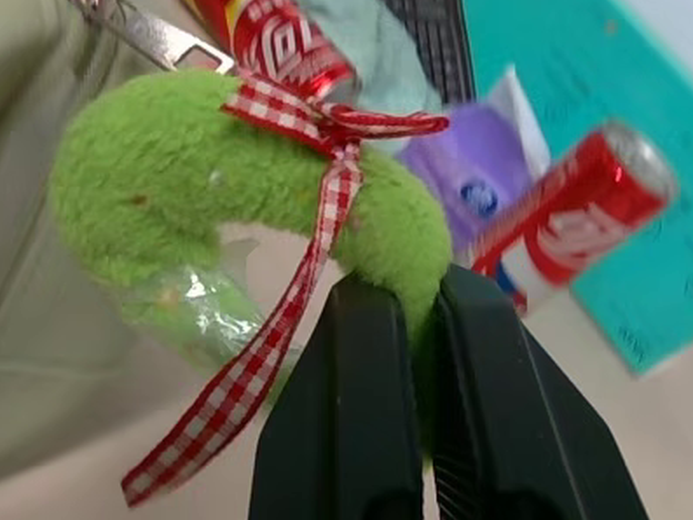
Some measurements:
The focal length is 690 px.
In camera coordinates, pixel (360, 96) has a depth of 467 millimeters.
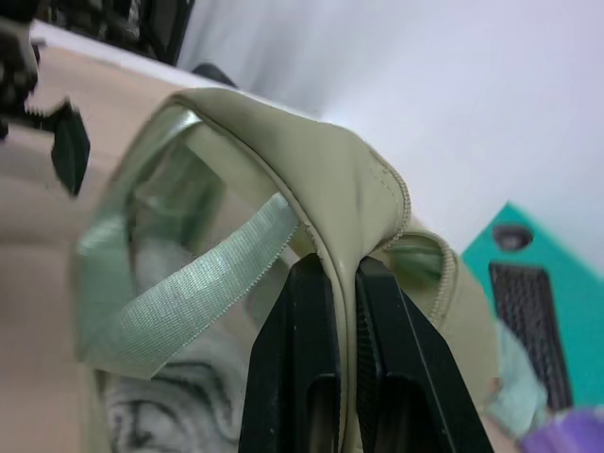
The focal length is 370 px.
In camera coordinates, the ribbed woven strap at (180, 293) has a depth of 99 millimeters.
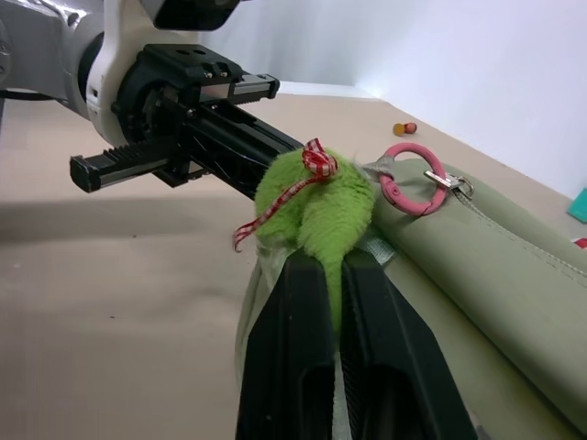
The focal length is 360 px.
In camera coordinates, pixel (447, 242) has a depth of 99 millimeters.
